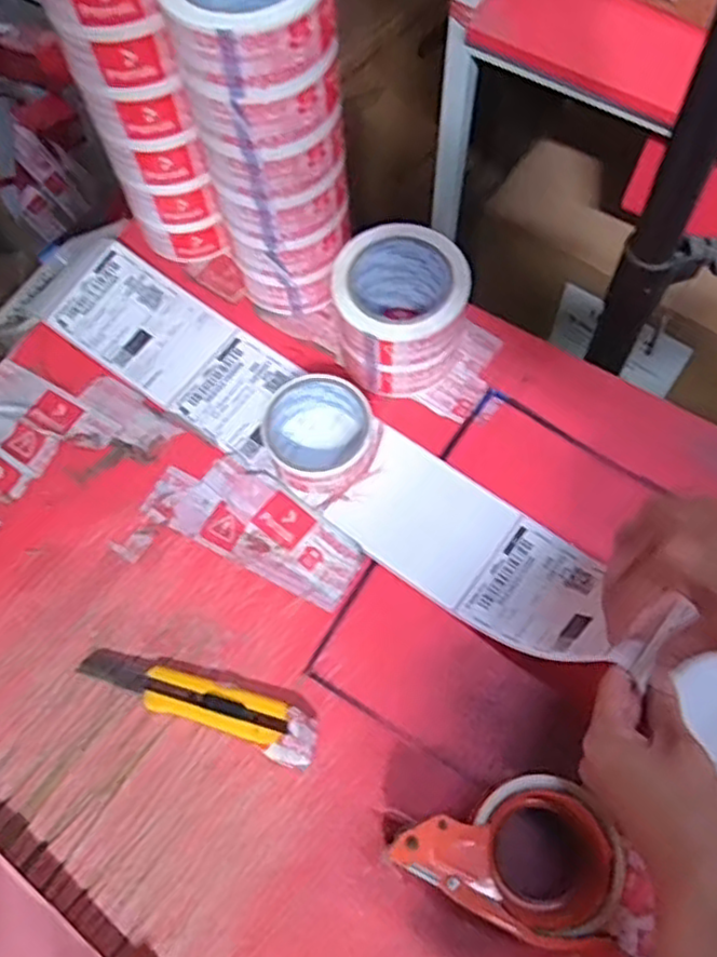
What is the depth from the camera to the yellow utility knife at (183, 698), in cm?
55.7
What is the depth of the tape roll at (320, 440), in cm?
61.7
